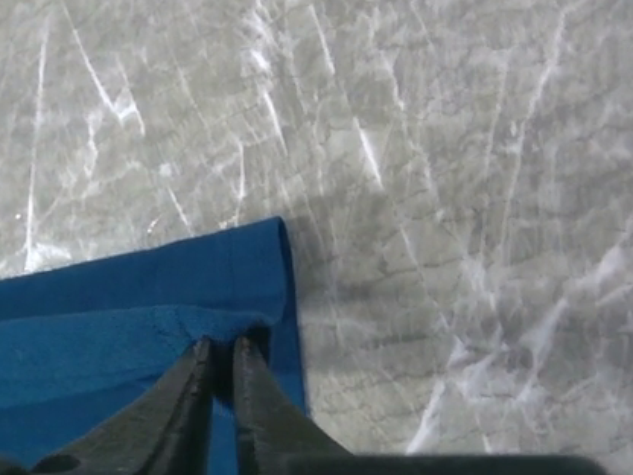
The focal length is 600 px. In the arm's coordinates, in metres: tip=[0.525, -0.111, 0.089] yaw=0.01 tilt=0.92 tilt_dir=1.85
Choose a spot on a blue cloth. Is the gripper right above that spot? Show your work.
Blue cloth: at (6, 367)
Going straight down, the gripper lands at: (295, 331)
Gap right in the image ≈ -0.120 m
Gap up in the image ≈ -0.018 m
Image right, in the arm's axes = (cos(yaw), sin(yaw)) = (cos(0.01), sin(0.01)) = (1.000, 0.010)
Image up, in the arm's axes = (-sin(yaw), cos(yaw)) = (-0.010, 1.000)
Move = gap right × image right + gap up × image up = -0.120 × (1.000, 0.010) + (-0.018) × (-0.010, 1.000) = (-0.120, -0.019) m
Goal = tip + move = (0.525, -0.111) + (-0.120, -0.019) = (0.405, -0.130) m
Length of the move = √((-0.120)² + (-0.019)²) = 0.121 m
Lined up (within 0.02 m)? 0.121 ≥ 0.02, so no
